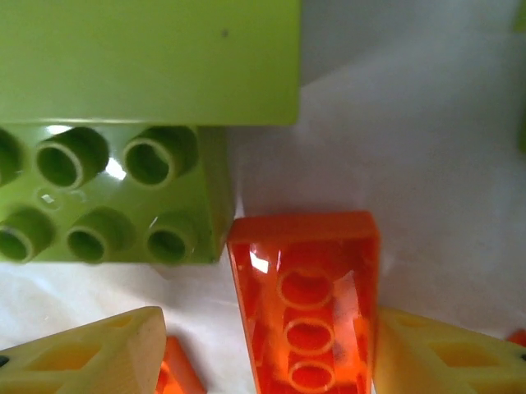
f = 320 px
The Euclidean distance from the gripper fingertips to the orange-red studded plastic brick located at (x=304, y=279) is 2.4 centimetres.
